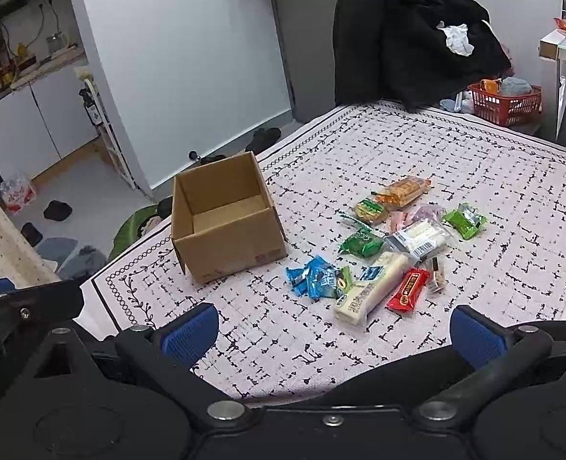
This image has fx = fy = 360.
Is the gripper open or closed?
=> It's open.
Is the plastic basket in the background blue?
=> No, it's red.
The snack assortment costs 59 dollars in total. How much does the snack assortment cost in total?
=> The snack assortment costs 59 dollars.
Please tell me whether the spot at [492, 86] or the spot at [57, 13] is farther from the camera.
=> spot at [57, 13]
In this picture, how far from the camera is the long white snack bar at pixel [371, 288]? Measure in cm. Number only.
=> 41.9
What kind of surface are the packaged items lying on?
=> They are on a table covered with a white cloth that has a dark printed pattern.
